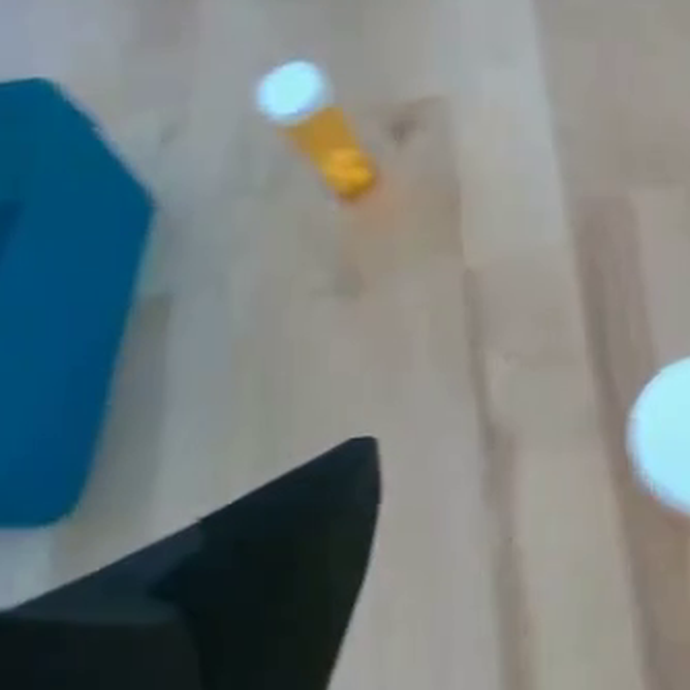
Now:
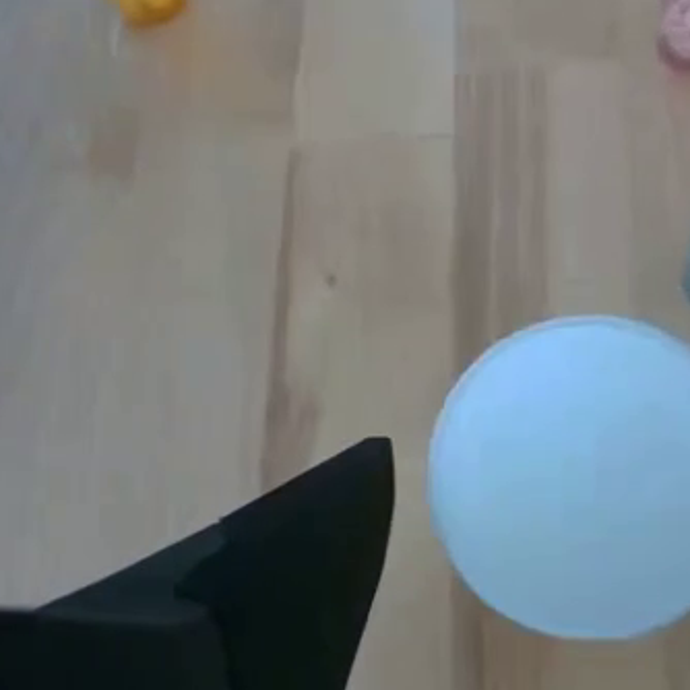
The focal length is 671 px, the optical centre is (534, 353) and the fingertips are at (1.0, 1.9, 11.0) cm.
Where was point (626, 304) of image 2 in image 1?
out of view
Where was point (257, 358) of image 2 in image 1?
[469, 411]
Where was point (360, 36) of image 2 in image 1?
[497, 186]
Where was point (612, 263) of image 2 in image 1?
out of view
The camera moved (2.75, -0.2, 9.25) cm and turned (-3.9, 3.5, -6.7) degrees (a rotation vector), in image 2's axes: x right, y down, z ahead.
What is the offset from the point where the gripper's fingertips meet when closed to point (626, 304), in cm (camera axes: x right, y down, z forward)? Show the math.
In image 1: out of view, so can't triangulate
Depth ≈ 16.7 cm
Right of the camera = (x - centre x) * depth / focal length = (626 - 534) * 16.7 / 671 = 2.3 cm
Down from the camera = (y - centre y) * depth / focal length = (304 - 353) * 16.7 / 671 = -1.2 cm
From the fingertips = (right, down, depth) - fingertips = (2.3, -1.2, 16.7) - (1.0, 1.9, 11.0) = (1.3, -3.1, 5.7) cm
Between the fingers? no
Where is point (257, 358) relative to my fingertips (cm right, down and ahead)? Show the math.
In image 1: (469, 411)
Lens distortion: small
Corrected for the turn = (469, 411) rotated by (3.9, -3.5, 6.7) degrees = (424, 355)
Shift in x = 424 - 257 = 167 px
Pixels from centre = 424 - 534 = -110 px
Depth = (focal length * move right - pixels from centre * move ahead) / shift = (671 * 2.75 - (-110) * 9.25) / 167 = (1845.25 - (-1017.5)) / 167 = 2862.75 / 167 = 17.1 cm
Right of the camera = (x - centre x) * depth / focal length = (257 - 534) * 17.1 / 671 = -7.1 cm
Down from the camera = (y - centre y) * depth / focal length = (358 - 353) * 17.1 / 671 = 0.1 cm
From the fingertips = (right, down, depth) - fingertips = (-7.1, 0.1, 17.1) - (1.0, 1.9, 11.0) = (-8.1, -1.8, 6.1) cm
Between the fingers? no
